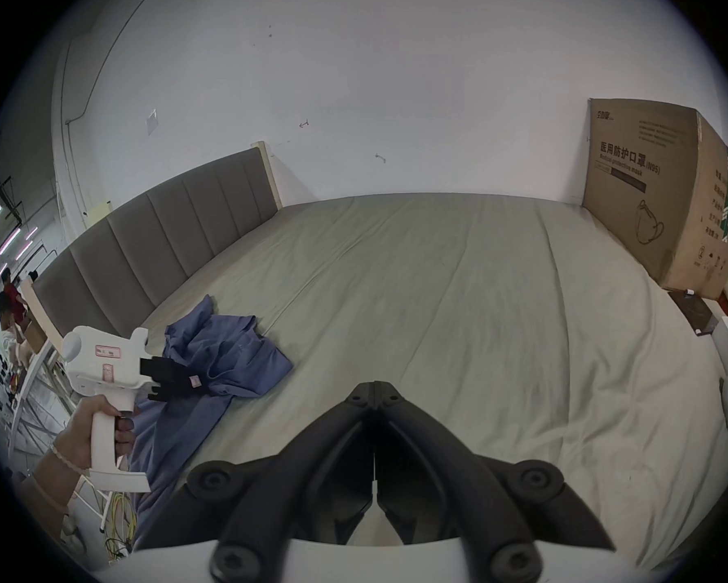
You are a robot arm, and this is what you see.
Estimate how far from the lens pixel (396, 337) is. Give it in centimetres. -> It's about 33.5 centimetres away.
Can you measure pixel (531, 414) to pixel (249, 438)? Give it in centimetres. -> Looks like 34.8 centimetres.
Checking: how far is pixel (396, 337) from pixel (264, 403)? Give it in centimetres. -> roughly 21.3 centimetres
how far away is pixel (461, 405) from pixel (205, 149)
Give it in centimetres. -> Just about 169.7 centimetres.
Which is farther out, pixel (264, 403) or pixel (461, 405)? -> Pixel (264, 403) is deeper.
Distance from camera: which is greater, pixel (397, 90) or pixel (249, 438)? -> Pixel (397, 90).
